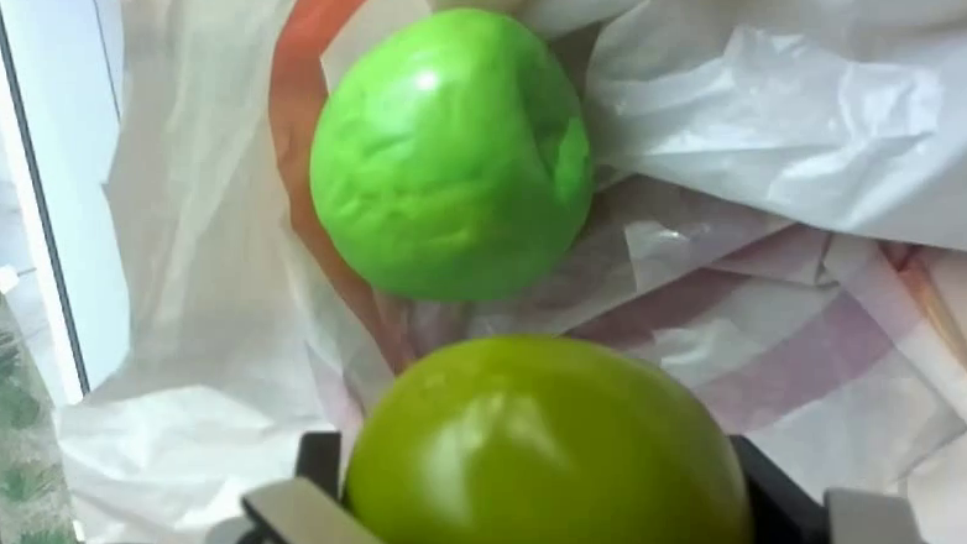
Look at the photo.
### Planning a pinch grasp: is the bright-green apple-like fruit at pixel (451, 158) narrower than the 180 mm finger gap? (Y/N)
Y

### At what distance from the camera does the red-striped white plastic bag appear?
229 mm

### Distance from camera: which is greater, the olive-green round fruit at pixel (552, 486) or the bright-green apple-like fruit at pixel (451, 158)?
the bright-green apple-like fruit

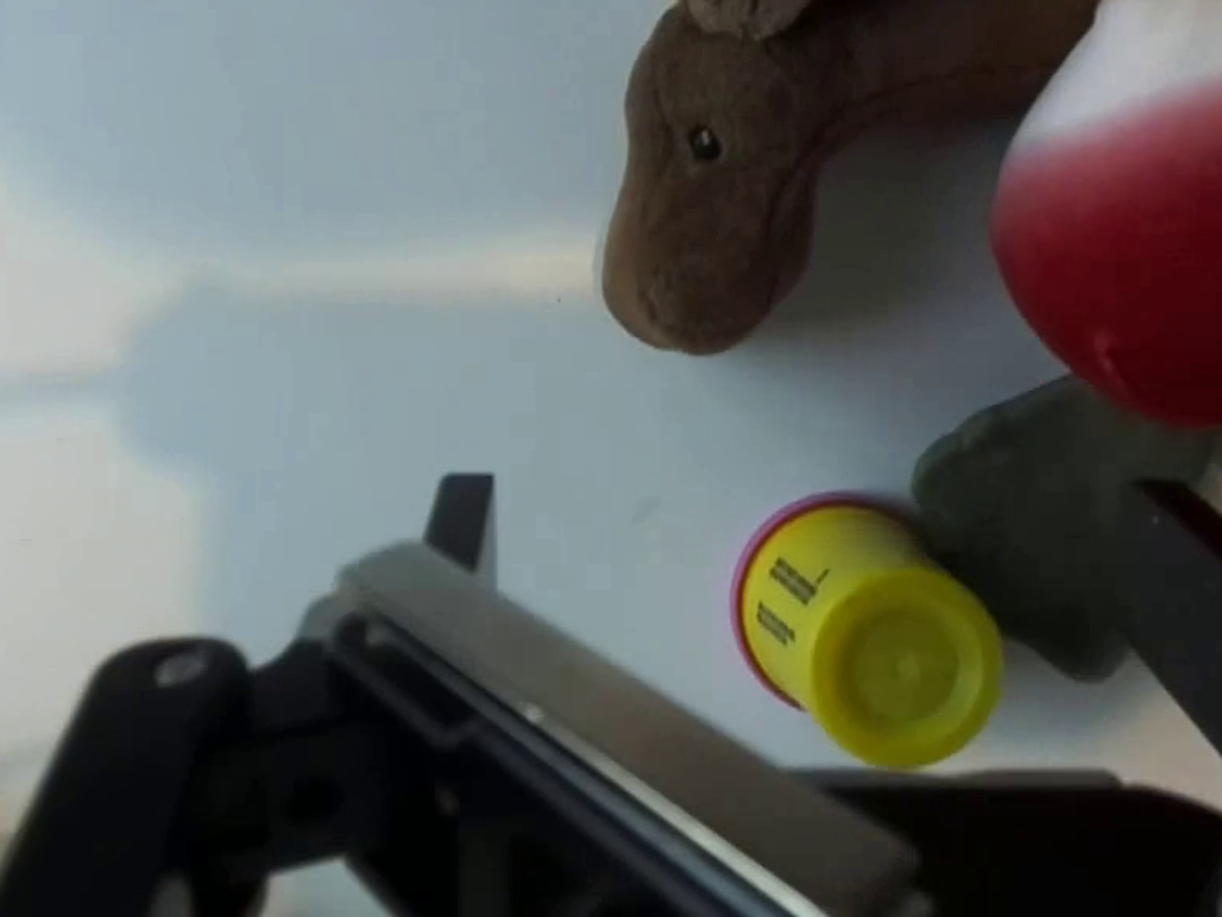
### Planning a pinch grasp: is the yellow tub narrower than the 20 mm finger gap? (Y/N)
N

### At what distance from the camera does the yellow tub appear?
218 mm

